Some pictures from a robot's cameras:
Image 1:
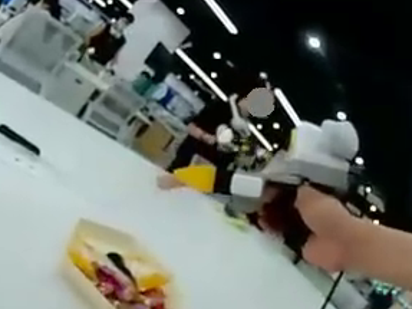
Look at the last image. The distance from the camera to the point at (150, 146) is 4.5 metres.
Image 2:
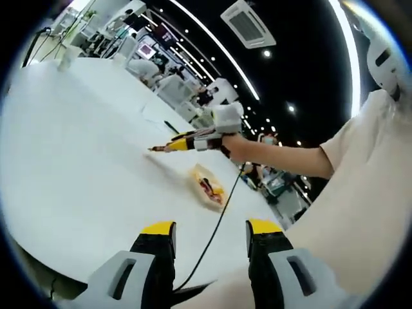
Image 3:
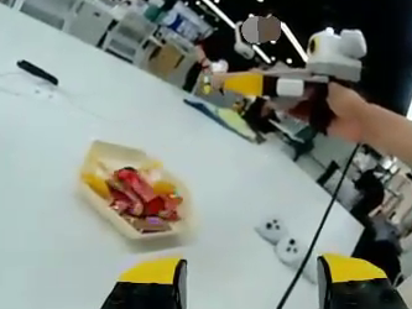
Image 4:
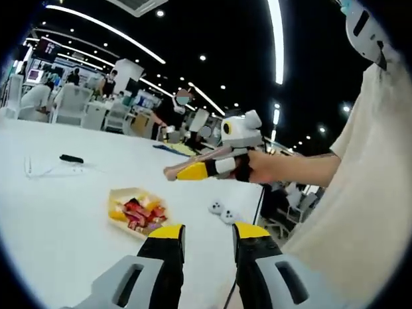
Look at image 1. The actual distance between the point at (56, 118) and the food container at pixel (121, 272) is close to 0.7 metres.
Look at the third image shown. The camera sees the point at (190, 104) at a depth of 1.2 metres.
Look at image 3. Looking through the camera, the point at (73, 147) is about 0.4 metres away.
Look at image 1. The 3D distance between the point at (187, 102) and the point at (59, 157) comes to 4.7 metres.
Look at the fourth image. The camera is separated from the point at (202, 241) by 0.4 metres.
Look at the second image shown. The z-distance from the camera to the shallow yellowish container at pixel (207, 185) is 0.5 metres.
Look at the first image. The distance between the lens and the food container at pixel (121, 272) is 0.4 metres.
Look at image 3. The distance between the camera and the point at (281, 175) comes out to 1.2 metres.
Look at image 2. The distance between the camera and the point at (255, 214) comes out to 0.9 metres.
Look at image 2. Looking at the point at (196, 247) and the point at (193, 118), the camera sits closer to the point at (196, 247).
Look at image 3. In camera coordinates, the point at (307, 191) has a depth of 1.3 metres.
